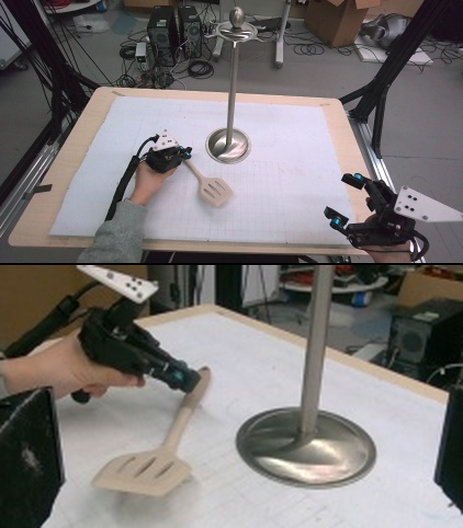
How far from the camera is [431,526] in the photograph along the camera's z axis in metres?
0.379

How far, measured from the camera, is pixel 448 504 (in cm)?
40.2

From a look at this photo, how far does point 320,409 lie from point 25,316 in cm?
185.3

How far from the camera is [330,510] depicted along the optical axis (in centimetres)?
39.3

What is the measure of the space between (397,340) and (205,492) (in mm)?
1719

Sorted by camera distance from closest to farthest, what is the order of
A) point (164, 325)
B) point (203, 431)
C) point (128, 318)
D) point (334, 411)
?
1. point (128, 318)
2. point (203, 431)
3. point (334, 411)
4. point (164, 325)

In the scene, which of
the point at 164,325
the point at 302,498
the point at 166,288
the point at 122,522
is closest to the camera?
the point at 122,522

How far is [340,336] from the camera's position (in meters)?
2.787

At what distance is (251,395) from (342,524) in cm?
24.3

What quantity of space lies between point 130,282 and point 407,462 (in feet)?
1.104

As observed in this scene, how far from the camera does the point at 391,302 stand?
11.208 ft

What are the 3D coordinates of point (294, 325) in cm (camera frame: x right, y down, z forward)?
(41.5, -48.6, 300.0)

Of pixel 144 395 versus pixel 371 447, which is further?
pixel 144 395

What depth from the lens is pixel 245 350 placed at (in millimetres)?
720

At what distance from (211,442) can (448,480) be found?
39.7 centimetres

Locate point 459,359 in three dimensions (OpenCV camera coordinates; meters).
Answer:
(1.024, -0.170, 2.048)

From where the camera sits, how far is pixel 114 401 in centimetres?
56.5

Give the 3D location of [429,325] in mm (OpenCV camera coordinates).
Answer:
(793, -290, 1820)

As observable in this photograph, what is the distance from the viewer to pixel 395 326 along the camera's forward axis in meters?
1.918

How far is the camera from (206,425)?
1.688ft

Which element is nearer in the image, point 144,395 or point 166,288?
point 144,395

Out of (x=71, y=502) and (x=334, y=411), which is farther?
(x=334, y=411)

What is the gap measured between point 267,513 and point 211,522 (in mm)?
51
